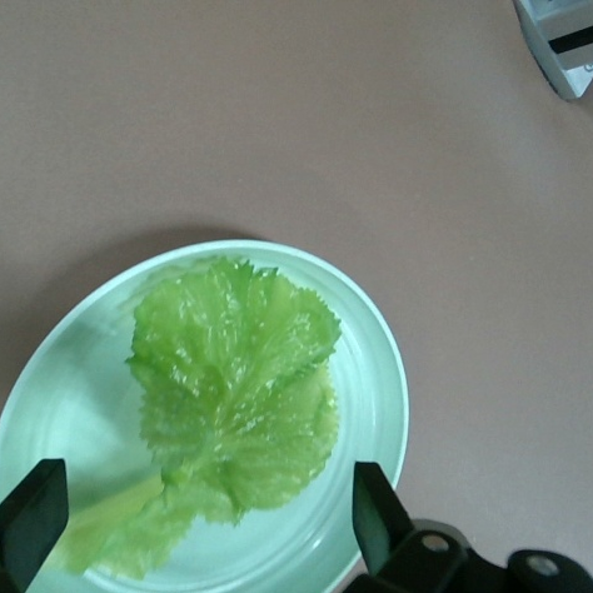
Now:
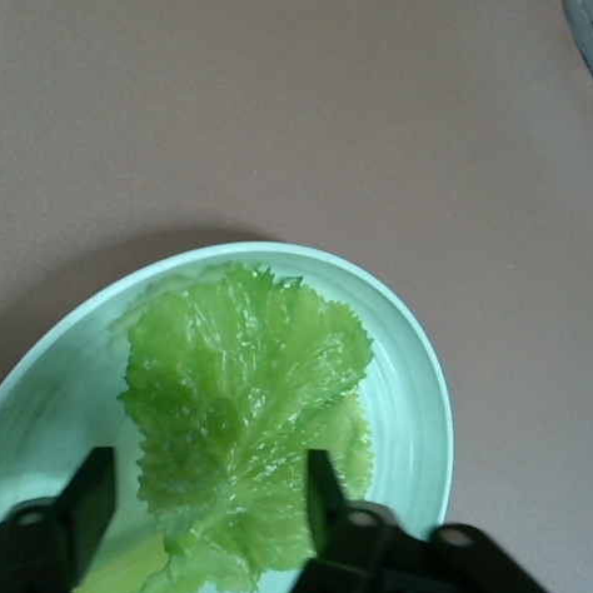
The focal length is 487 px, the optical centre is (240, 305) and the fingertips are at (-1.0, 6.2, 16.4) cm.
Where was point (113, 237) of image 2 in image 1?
[122, 235]
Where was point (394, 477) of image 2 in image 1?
[359, 436]
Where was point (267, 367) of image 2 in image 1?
[247, 341]
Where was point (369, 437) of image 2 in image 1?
[336, 402]
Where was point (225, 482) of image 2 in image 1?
[211, 431]
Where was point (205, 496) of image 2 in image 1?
[193, 439]
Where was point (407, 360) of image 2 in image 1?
[369, 340]
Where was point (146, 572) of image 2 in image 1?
[146, 498]
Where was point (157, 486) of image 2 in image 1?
[154, 428]
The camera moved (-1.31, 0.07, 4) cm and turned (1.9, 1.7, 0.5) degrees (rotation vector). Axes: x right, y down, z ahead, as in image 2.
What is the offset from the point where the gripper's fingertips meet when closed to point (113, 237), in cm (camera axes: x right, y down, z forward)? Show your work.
Match in image 1: (122, 235)
Lens distortion: small
Corrected for the turn = (122, 235) rotated by (-1.9, -1.7, -0.5) degrees = (107, 252)
Parallax in y = 252 - 237 = 15 px
Pixels from centre = 252 - 305 = -53 px
Depth = (focal length * move down - pixels from centre * move ahead) / parallax = (487 * 0.07 - (-53) * 4) / 15 = (34.09 - (-212)) / 15 = 246.09 / 15 = 16.4 cm
Right of the camera = (x - centre x) * depth / focal length = (113 - 240) * 16.4 / 487 = -4.3 cm
Down from the camera = (y - centre y) * depth / focal length = (237 - 305) * 16.4 / 487 = -2.3 cm
Offset = (right, down, depth) - fingertips = (-4.3, -2.3, 16.4) - (-1.0, 6.2, 16.4) = (-3.3, -8.5, 0.0) cm
Is that point where the fingertips would close? no
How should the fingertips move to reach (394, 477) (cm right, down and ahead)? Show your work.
Match in image 1: (359, 436)
Lens distortion: small
Corrected for the turn = (359, 436) rotated by (-1.9, -1.7, -0.5) degrees = (346, 452)
Parallax in x = 346 - 394 = -48 px
Pixels from centre = 346 - 240 = 106 px
Depth = (focal length * move right - pixels from centre * move ahead) / parallax = (487 * (-1.31) - 106 * 4) / (-48) = (-637.97 - 424) / (-48) = -1061.97 / (-48) = 22.1 cm
Right of the camera = (x - centre x) * depth / focal length = (394 - 240) * 22.1 / 487 = 7.0 cm
Down from the camera = (y - centre y) * depth / focal length = (477 - 305) * 22.1 / 487 = 7.8 cm
Offset = (right, down, depth) - fingertips = (7.0, 7.8, 22.1) - (-1.0, 6.2, 16.4) = (8.0, 1.6, 5.7) cm
Is that point where the fingertips would close? no
